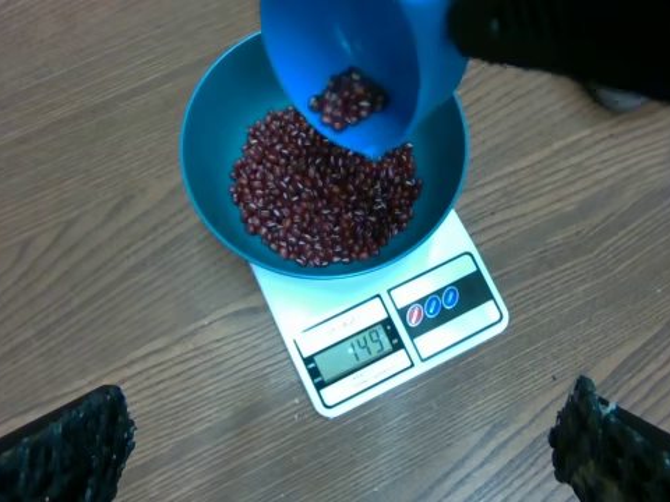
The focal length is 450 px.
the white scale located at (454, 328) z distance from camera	0.320 m
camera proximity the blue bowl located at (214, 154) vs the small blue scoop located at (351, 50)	The small blue scoop
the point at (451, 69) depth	0.153 m
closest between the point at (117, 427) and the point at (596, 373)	The point at (117, 427)
